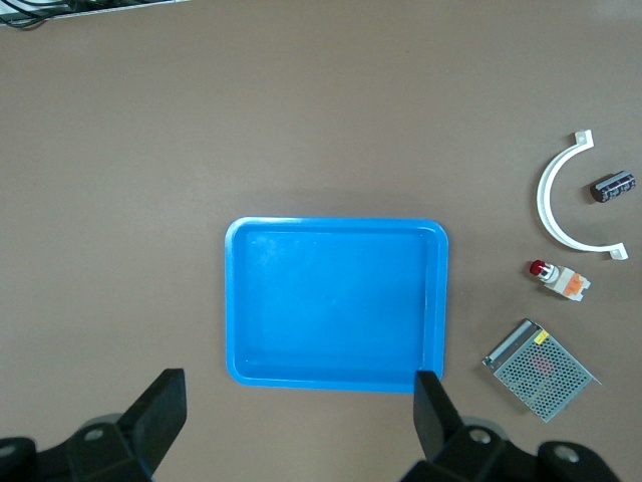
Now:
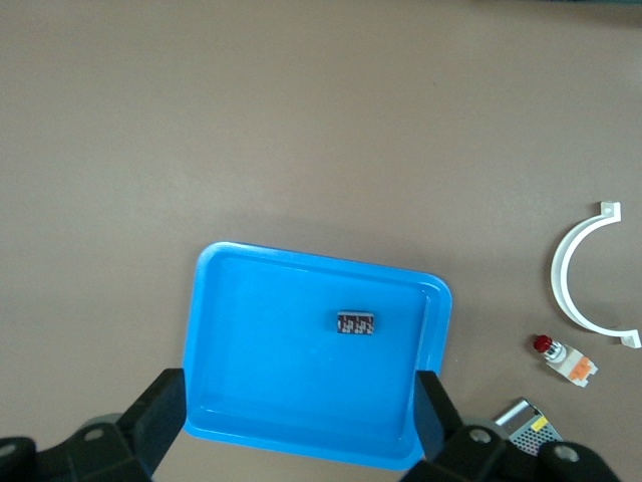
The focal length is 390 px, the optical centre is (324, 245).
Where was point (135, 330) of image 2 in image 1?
[183, 304]
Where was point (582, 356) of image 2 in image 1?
[573, 273]
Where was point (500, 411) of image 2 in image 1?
[507, 333]
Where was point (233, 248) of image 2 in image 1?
[253, 222]
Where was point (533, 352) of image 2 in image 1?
[530, 277]
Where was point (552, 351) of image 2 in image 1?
[545, 273]
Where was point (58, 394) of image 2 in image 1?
[129, 365]
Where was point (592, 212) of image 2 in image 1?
[568, 143]
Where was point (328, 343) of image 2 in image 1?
[346, 293]
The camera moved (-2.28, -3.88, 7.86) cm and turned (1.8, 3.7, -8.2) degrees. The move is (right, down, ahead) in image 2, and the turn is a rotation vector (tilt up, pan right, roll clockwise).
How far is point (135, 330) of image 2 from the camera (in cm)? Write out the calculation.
In image 1: (183, 304)
Lens distortion: small
With the camera's turn undone = (183, 304) rotated by (-1.8, -3.7, 8.2) degrees = (145, 295)
Shift in y = 295 - 330 = -35 px
Pixels from centre = 295 - 245 = 50 px
Depth = (focal length · move down - pixels from centre · move ahead) / shift = (390 · (-3.88) - 50 · 7.86) / (-35) = (-1513.2 - 393) / (-35) = -1906.2 / (-35) = 54.5 cm
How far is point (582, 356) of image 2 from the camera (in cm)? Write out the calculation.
In image 1: (573, 273)
Lens distortion: small
With the camera's turn undone = (573, 273) rotated by (-1.8, -3.7, 8.2) degrees = (533, 316)
Shift in x = 533 - 582 = -49 px
Pixels from centre = 533 - 324 = 209 px
Depth = (focal length · move right - pixels from centre · move ahead) / shift = (390 · (-2.28) - 209 · 7.86) / (-49) = (-889.2 - 1642.74) / (-49) = -2531.94 / (-49) = 51.7 cm
